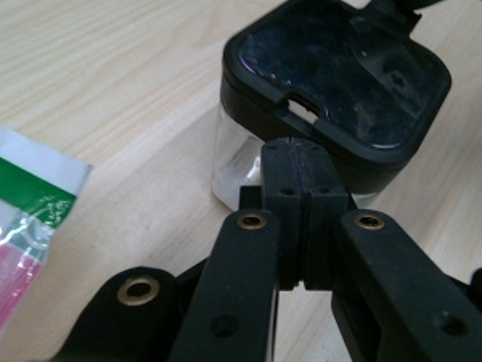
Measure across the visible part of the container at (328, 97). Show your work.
Real span ≈ 7.4 cm
Edges: (250, 24), (428, 129)
Span in the image = √((428 − 250)² + (129 − 24)²) = 207 px
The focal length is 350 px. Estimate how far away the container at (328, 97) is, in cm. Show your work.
Depth = focal length × real span / span in the image = 350 × 7.4 / 207 = 12.5 cm
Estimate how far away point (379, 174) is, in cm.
10.6
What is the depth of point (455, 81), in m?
0.292
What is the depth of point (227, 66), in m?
0.117
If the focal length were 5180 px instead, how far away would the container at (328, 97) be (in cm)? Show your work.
Depth = focal length × real span / span in the image = 5180 × 7.4 / 207 = 185.2 cm
